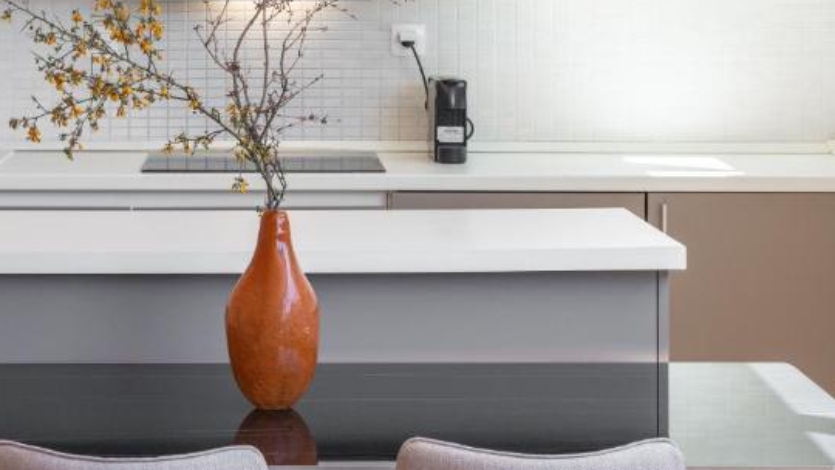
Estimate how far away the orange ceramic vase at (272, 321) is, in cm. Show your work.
Edges: (272, 208), (272, 411)
True size ≈ 30.3 cm
Size in pixels = 411 - 208 = 203 px
Focal length ≈ 1750 px
Distance = focal length · true size / size in pixels = 1750 · 30.3 / 203 = 261.2 cm
